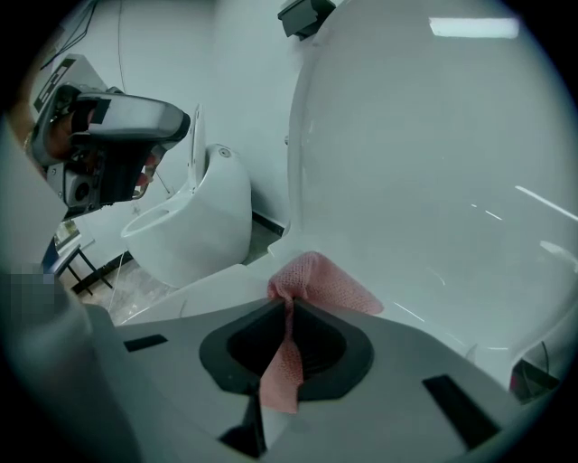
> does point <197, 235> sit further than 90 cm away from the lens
No.
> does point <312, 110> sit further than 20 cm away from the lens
No.
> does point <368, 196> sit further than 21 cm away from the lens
No.
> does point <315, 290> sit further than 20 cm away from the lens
No.
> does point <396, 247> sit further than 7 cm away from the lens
Yes.
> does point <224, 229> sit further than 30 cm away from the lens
Yes.
